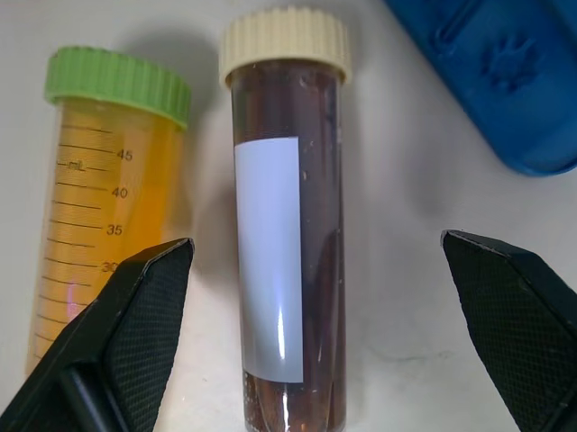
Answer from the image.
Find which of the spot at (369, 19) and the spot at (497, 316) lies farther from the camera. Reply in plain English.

Between the spot at (369, 19) and the spot at (497, 316), the greater distance from the camera belongs to the spot at (369, 19).

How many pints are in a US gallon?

8 pints

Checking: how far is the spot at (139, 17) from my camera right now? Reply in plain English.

The photo places the spot at (139, 17) at a depth of 11.3 cm.

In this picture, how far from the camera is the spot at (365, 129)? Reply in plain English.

From the viewpoint of this photo, the spot at (365, 129) is 11.3 cm away.

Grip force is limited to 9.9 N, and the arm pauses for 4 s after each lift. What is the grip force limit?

The grip force limit is 9.9 N.

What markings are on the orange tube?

Black graduation lines and numbers

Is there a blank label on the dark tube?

Yes, a white one

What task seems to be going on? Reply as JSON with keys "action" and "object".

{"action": "picking up", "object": "capped tube"}

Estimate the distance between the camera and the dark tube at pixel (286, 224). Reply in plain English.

The dark tube at pixel (286, 224) is at a depth of 8.7 cm.

